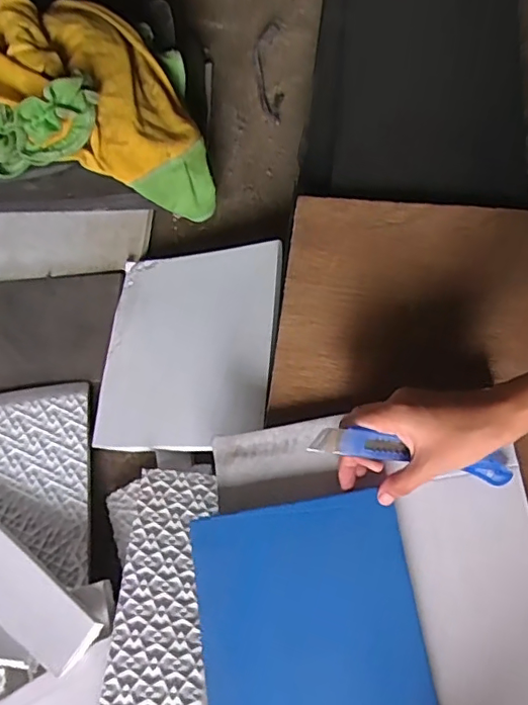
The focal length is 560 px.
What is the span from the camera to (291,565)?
406mm

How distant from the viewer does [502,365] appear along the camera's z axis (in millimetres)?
462

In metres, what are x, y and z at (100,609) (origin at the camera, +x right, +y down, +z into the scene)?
(-0.129, 0.205, 0.459)

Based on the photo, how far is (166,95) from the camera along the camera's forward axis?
574mm

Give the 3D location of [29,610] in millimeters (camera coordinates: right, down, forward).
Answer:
(-184, 204, 460)

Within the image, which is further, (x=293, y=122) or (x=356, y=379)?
(x=293, y=122)

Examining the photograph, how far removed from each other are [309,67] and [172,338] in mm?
393

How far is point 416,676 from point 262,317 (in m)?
0.31

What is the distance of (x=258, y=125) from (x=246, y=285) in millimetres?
249

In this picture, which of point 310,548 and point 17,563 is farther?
point 17,563

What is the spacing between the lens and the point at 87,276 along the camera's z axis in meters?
0.61

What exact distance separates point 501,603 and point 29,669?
0.36 m

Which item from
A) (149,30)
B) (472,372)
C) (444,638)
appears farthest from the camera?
(149,30)

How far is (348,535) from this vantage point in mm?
408

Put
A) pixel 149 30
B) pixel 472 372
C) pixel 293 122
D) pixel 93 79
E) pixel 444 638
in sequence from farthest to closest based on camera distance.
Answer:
1. pixel 293 122
2. pixel 149 30
3. pixel 93 79
4. pixel 472 372
5. pixel 444 638

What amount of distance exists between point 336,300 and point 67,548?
321 millimetres

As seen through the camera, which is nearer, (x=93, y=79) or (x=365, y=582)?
(x=365, y=582)

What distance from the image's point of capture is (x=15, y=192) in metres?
0.59

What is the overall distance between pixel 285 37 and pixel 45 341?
1.585 feet

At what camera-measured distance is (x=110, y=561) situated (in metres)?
0.50

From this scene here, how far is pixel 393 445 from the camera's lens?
391 mm

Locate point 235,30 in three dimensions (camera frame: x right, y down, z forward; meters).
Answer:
(-0.036, -0.421, 0.738)

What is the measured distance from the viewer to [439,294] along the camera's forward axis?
49.1 cm
